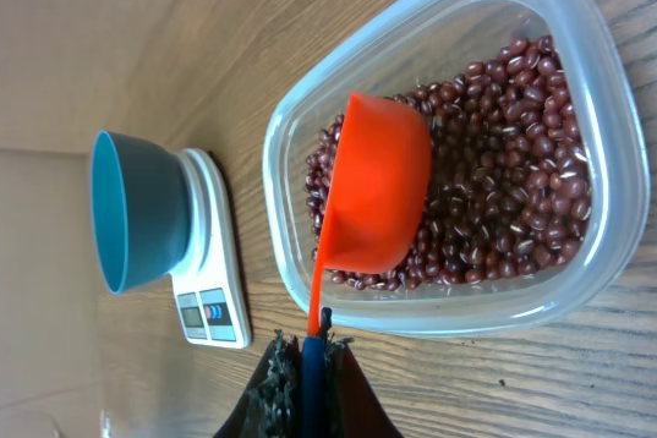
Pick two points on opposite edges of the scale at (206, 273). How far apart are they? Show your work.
Real size ~ 20.9 cm
Opposite edges: (184, 151), (217, 345)
Size in the image = sqrt((217 - 184)**2 + (345 - 151)**2) = 197 px
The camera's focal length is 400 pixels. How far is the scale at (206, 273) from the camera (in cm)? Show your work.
Depth = focal length * real size / size in the image = 400 * 20.9 / 197 = 42.4 cm
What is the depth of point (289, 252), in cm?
20.9
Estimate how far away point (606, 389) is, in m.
0.16
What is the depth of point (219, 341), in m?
0.42
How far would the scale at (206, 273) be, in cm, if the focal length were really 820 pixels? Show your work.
Depth = focal length * real size / size in the image = 820 * 20.9 / 197 = 87.0 cm
